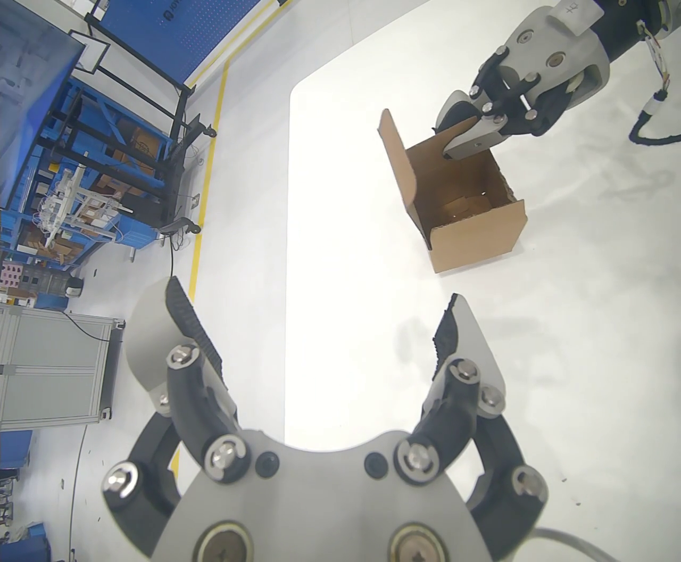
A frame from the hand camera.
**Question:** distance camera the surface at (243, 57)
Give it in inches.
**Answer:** Depth: 93.8 inches.

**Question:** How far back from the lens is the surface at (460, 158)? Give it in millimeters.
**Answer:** That's 231 millimeters.

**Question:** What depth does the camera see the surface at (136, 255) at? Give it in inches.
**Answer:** The surface at (136, 255) sits about 111.0 inches away.

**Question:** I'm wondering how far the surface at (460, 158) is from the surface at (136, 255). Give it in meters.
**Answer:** Approximately 3.453 meters.

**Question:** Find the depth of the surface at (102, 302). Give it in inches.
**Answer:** Approximately 126.9 inches.

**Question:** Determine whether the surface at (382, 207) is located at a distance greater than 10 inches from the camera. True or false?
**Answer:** True.

